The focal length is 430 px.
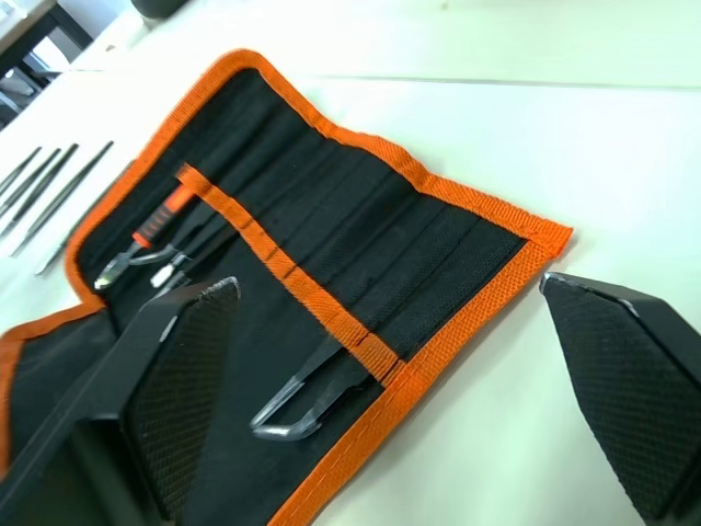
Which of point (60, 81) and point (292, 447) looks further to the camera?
point (60, 81)

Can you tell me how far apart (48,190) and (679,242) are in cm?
46.9

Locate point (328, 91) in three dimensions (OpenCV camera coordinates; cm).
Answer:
(-1.4, -10.2, 25.9)

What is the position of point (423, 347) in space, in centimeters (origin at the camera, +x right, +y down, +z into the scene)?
(2.3, 2.8, 13.8)

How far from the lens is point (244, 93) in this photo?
0.762ft

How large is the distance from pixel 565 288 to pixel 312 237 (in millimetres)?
116

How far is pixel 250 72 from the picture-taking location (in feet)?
0.764

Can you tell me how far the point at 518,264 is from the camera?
139mm

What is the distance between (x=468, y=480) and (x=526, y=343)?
4.2 cm

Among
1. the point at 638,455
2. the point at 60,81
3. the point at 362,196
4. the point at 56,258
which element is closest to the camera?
the point at 638,455

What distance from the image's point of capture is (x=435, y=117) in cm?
20.1

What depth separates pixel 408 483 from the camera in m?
0.124

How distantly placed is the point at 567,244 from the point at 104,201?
23.6 cm

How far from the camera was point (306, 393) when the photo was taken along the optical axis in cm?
15.0

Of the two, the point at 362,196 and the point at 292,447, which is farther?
the point at 362,196

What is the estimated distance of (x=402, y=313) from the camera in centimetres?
14.8

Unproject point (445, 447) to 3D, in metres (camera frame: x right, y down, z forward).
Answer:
(0.027, 0.054, 0.124)

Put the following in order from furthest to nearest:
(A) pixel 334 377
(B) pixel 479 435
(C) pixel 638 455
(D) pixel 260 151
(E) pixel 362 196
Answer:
(D) pixel 260 151 → (E) pixel 362 196 → (A) pixel 334 377 → (B) pixel 479 435 → (C) pixel 638 455

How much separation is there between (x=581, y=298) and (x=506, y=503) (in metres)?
0.060

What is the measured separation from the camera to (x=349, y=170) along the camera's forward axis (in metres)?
0.198

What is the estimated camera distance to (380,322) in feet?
0.494

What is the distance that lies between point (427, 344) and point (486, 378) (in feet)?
0.067
